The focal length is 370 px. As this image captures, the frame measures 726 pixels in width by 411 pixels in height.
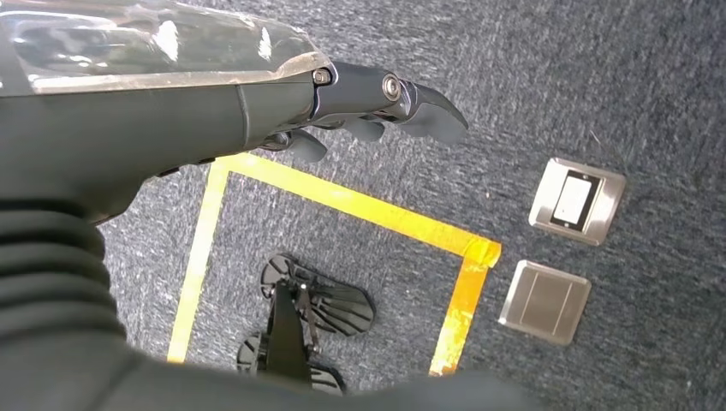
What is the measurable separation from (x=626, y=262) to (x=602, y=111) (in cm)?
23.6

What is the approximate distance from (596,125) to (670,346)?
366 millimetres

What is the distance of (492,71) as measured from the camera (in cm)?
57.5

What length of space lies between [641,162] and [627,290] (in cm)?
20.1

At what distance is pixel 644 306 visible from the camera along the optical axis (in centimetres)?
57.3

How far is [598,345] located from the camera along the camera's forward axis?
0.60m

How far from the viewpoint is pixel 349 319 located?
0.69m

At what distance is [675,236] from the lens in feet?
1.79

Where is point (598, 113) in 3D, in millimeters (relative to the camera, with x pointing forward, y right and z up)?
(547, 349, 143)

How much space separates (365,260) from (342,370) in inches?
9.35

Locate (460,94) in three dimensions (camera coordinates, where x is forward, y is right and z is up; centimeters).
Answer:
(59.4, 15.3, 18.5)

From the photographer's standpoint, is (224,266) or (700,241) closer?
(700,241)

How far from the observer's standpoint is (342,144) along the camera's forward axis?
659mm

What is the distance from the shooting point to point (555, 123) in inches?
22.23

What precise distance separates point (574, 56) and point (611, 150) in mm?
152

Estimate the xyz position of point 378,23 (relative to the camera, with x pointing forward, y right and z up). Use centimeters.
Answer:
(60.8, 2.3, 30.7)

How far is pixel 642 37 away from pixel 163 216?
0.91 metres

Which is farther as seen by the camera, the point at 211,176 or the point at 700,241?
the point at 211,176

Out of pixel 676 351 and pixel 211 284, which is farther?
pixel 211 284

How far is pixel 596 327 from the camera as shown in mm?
597

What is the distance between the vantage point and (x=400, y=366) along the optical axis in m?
0.70
